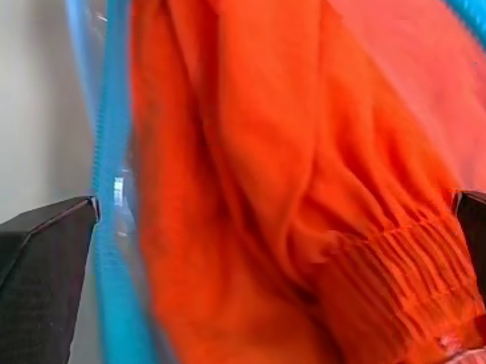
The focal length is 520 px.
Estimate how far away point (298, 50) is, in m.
0.137
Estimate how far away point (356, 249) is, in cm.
11.9
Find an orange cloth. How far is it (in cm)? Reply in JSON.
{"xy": [313, 286], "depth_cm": 12.0}
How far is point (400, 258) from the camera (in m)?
0.117
